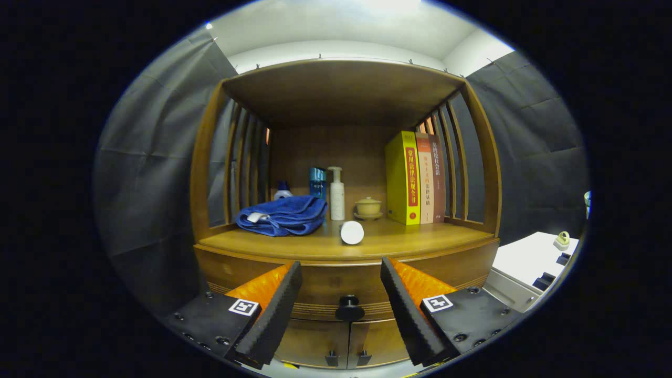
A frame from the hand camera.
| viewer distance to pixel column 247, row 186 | 44.0cm |
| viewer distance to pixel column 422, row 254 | 21.7cm |
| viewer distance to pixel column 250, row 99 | 33.2cm |
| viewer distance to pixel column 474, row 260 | 20.7cm |
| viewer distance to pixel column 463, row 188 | 33.0cm |
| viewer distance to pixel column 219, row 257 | 21.6cm |
